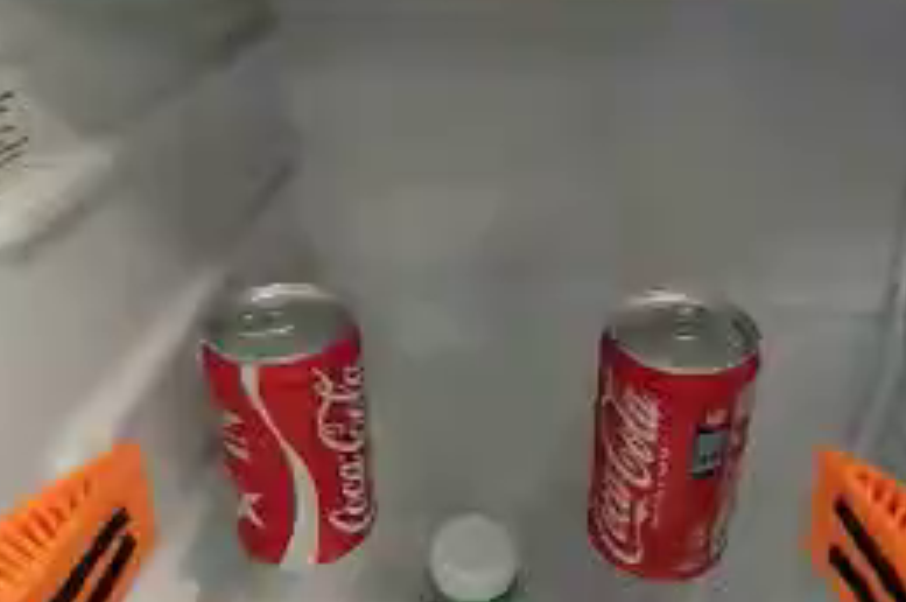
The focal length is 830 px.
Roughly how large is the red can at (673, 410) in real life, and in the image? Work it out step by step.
True size ≈ 11.2 cm
Endpoints: (655, 579), (686, 294)
Size in pixels = √((686 - 655)² + (579 - 294)²) = 287 px
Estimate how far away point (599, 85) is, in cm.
48.4
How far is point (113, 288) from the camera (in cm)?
30.1
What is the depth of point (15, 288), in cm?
24.8
